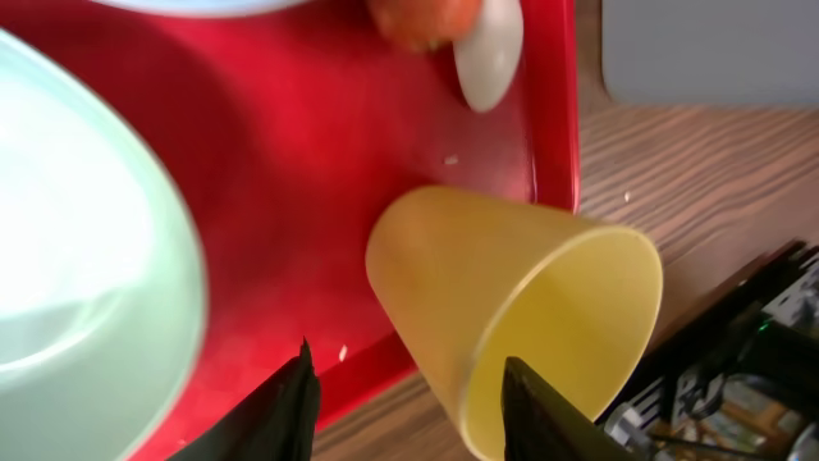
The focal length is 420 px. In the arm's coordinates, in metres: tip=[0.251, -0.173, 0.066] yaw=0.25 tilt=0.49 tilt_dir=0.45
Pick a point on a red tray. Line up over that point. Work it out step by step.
Red tray: pixel (320, 192)
Spot straight below the gripper: (313, 254)
Offset right in the image ≈ 0.004 m
Offset up in the image ≈ 0.025 m
Image right, in the arm's axes = (cos(yaw), sin(yaw)) = (cos(0.25), sin(0.25)) = (0.969, 0.247)
Image up, in the arm's axes = (-sin(yaw), cos(yaw)) = (-0.247, 0.969)
Move = offset right × image right + offset up × image up = 0.004 × (0.969, 0.247) + 0.025 × (-0.247, 0.969) = (-0.002, 0.025) m
Goal = tip + move = (0.251, -0.173) + (-0.002, 0.025) = (0.249, -0.148) m
Distance to move = √((-0.002)² + 0.025²) = 0.025 m
Lined up before the move (within 0.02 m)? 0.025 ≥ 0.02, so no
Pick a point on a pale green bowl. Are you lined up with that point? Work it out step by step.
Pale green bowl: pixel (77, 256)
Spot straight below the gripper: (313, 254)
Offset right in the image ≈ -0.071 m
Offset up in the image ≈ 0.015 m
Image right, in the arm's axes = (cos(yaw), sin(yaw)) = (cos(0.25), sin(0.25)) = (0.969, 0.247)
Image up, in the arm's axes = (-sin(yaw), cos(yaw)) = (-0.247, 0.969)
Move = offset right × image right + offset up × image up = -0.071 × (0.969, 0.247) + 0.015 × (-0.247, 0.969) = (-0.073, -0.003) m
Goal = tip + move = (0.251, -0.173) + (-0.073, -0.003) = (0.178, -0.176) m
Distance to move = √((-0.073)² + (-0.003)²) = 0.073 m
Lined up (within 0.02 m)? 0.073 ≥ 0.02, so no
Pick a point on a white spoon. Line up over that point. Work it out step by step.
White spoon: pixel (488, 58)
Spot straight below the gripper: (313, 254)
Offset right in the image ≈ 0.069 m
Offset up in the image ≈ 0.072 m
Image right, in the arm's axes = (cos(yaw), sin(yaw)) = (cos(0.25), sin(0.25)) = (0.969, 0.247)
Image up, in the arm's axes = (-sin(yaw), cos(yaw)) = (-0.247, 0.969)
Move = offset right × image right + offset up × image up = 0.069 × (0.969, 0.247) + 0.072 × (-0.247, 0.969) = (0.049, 0.087) m
Goal = tip + move = (0.251, -0.173) + (0.049, 0.087) = (0.300, -0.086) m
Distance to move = √(0.049² + 0.087²) = 0.100 m
Lined up before the move (within 0.02 m)? 0.100 ≥ 0.02, so no
